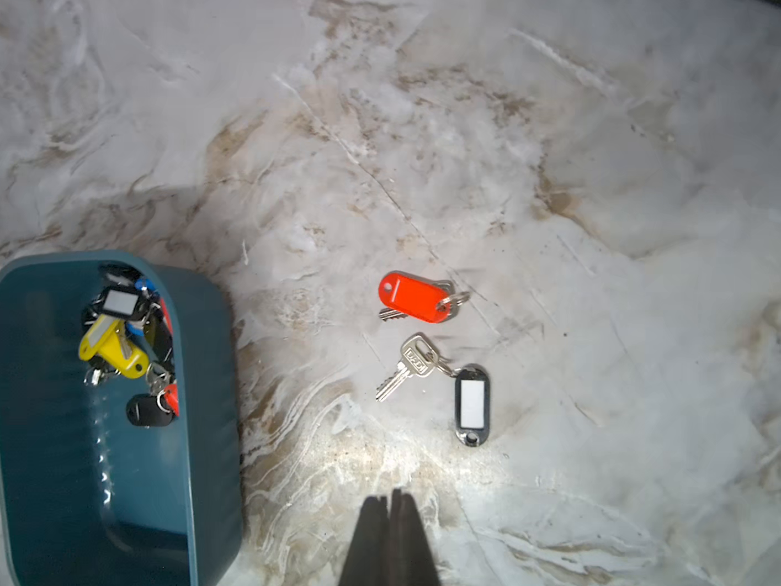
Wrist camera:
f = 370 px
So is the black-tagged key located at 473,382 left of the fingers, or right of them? right
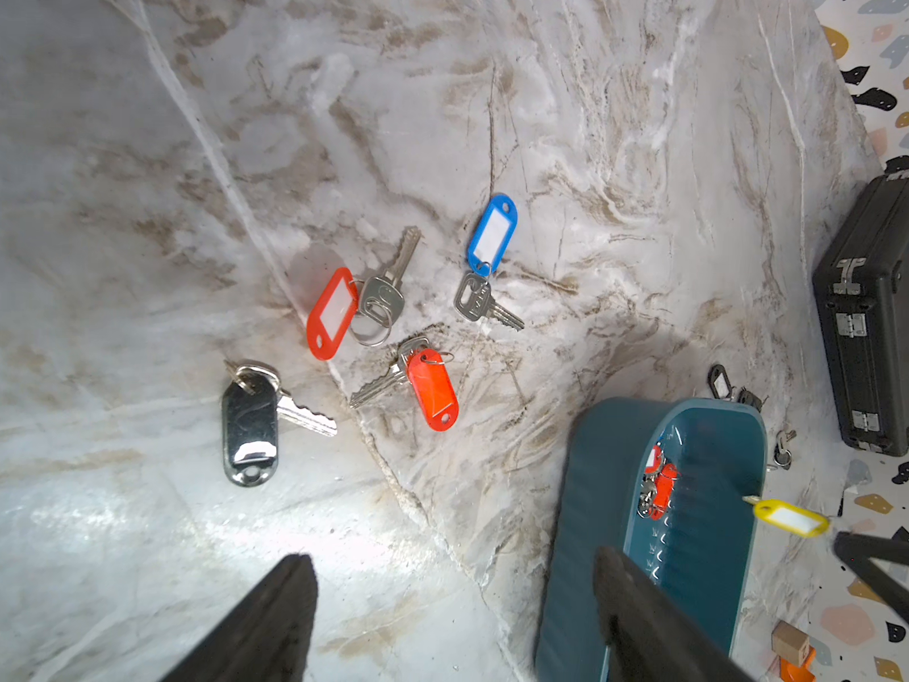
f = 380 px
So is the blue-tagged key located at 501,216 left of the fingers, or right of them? right
